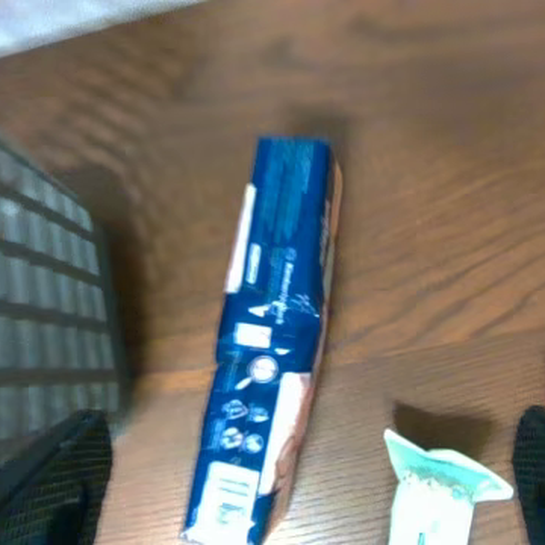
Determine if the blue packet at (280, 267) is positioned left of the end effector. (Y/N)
Y
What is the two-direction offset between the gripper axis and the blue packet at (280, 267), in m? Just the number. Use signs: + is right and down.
(-0.024, 0.060)
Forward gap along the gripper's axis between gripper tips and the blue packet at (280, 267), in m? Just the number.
0.221
